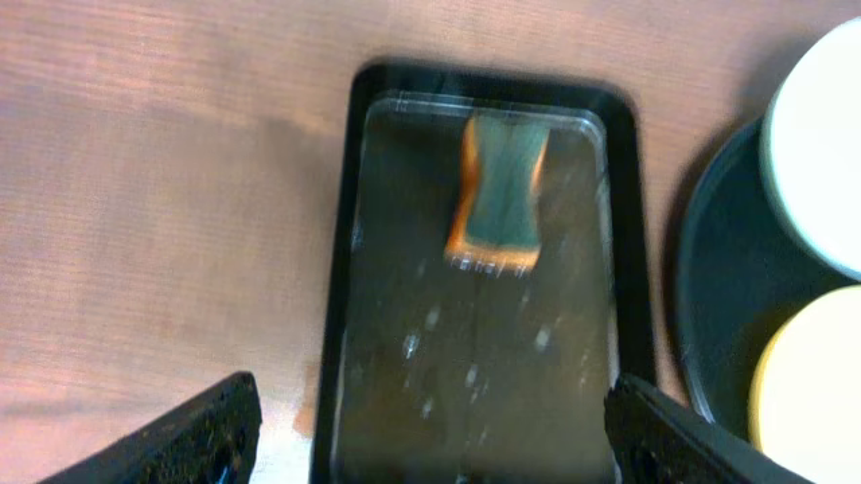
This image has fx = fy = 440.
[request] Relative to my gripper, is the small tray seen at (748,277) on the left or the right?
[reply] Right
[request] What's the along-axis gap between the gripper tips and the small tray seen at (748,277) (inches)?
[reply] 7.6 in
